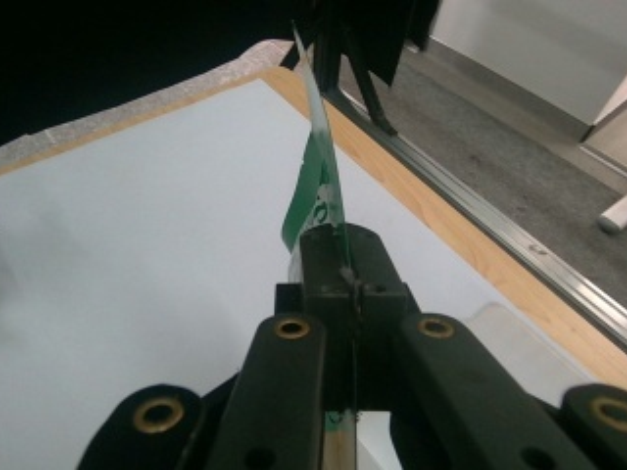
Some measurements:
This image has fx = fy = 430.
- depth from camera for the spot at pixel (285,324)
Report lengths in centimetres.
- ~7.3 centimetres
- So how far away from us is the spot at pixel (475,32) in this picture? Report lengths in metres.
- ~1.624 metres
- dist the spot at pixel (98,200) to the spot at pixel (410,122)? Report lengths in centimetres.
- ~130.4 centimetres
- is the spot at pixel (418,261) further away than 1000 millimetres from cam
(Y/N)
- N
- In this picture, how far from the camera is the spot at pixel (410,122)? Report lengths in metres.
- ~1.566 metres
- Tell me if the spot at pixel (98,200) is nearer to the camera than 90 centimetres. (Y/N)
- Y
